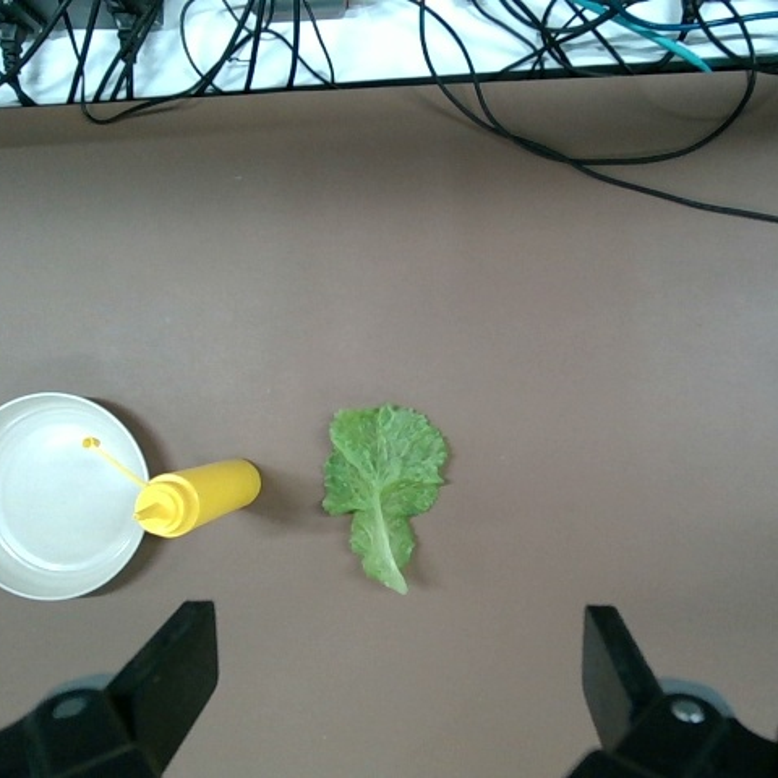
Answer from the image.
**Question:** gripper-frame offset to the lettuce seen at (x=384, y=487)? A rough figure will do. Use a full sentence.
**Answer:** It's 4 centimetres to the left, 8 centimetres down and 41 centimetres forward.

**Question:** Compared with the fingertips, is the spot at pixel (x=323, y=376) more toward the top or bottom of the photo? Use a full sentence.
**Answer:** The spot at pixel (x=323, y=376) is nearer the top of the photo than the fingertips.

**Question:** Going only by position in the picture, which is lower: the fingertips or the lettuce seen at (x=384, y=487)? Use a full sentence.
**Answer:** The fingertips are lower in the picture.

